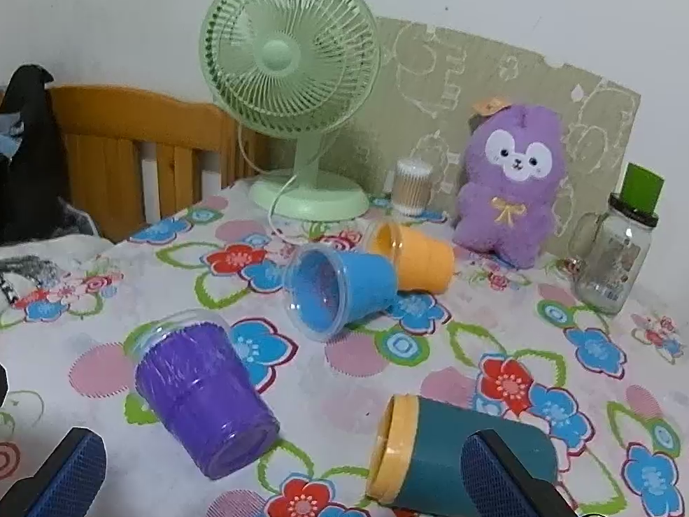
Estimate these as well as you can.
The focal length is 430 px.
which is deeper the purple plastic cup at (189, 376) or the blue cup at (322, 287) That would be the blue cup.
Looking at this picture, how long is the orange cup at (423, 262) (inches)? close to 3.6 inches
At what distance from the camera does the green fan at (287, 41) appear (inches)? The green fan at (287, 41) sits about 15.8 inches away.
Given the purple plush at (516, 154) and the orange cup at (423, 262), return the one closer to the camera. Should be the orange cup.
